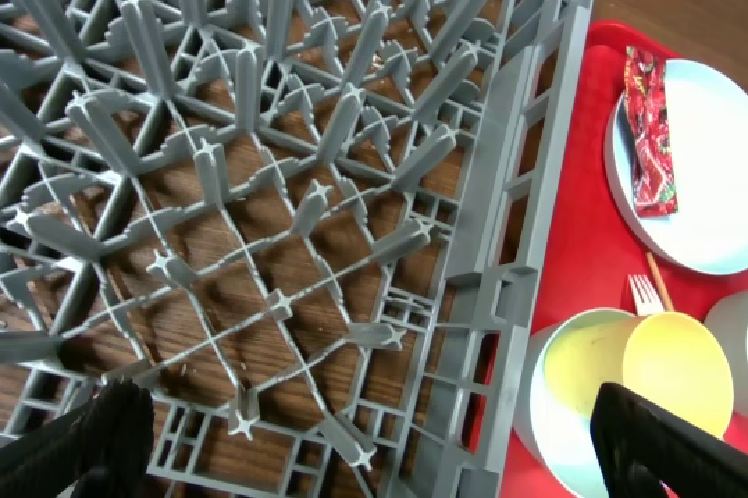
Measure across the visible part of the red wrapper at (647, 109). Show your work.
Physical span: about 13.0 cm
Opposite edges: (642, 51), (656, 214)
Span in the image = sqrt((656 - 642)^2 + (214 - 51)^2) = 164 px
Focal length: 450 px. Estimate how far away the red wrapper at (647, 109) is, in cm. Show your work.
Depth = focal length * physical span / span in the image = 450 * 13.0 / 164 = 35.7 cm
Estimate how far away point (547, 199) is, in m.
0.23
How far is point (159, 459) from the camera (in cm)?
24.1
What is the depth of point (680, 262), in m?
0.35
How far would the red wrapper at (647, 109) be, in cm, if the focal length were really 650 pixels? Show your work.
Depth = focal length * physical span / span in the image = 650 * 13.0 / 164 = 51.5 cm
